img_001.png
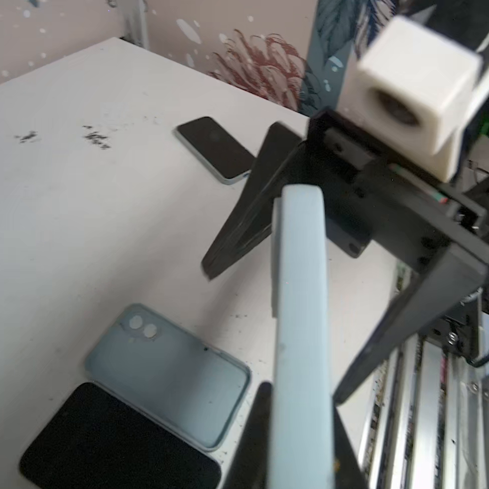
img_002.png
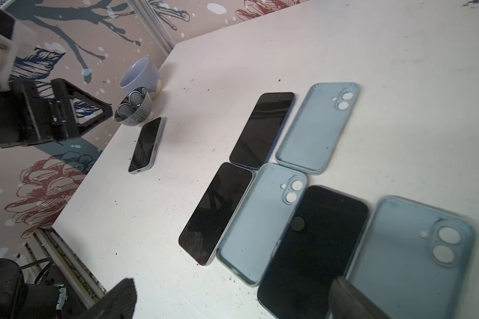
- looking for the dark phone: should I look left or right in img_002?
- Right.
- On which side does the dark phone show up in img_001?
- Left.
